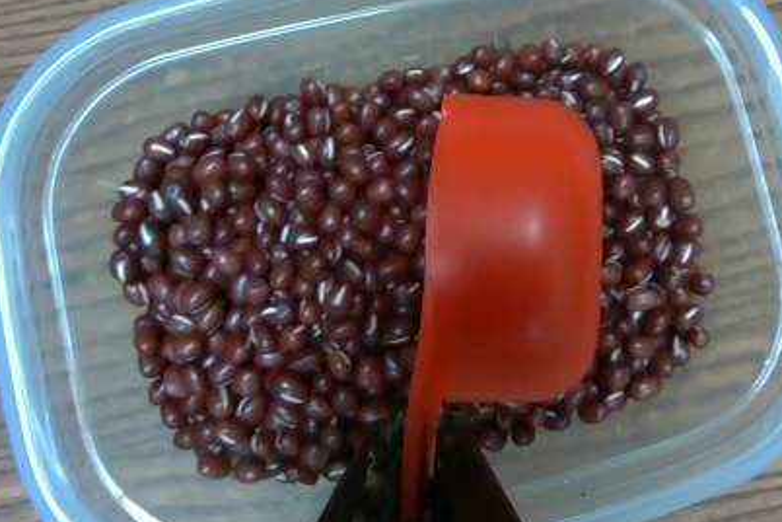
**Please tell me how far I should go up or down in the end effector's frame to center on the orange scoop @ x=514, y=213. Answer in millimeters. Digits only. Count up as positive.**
32

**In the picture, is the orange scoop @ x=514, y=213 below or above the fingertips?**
above

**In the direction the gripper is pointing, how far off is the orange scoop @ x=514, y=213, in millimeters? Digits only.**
16

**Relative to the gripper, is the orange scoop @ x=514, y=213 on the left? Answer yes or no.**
no

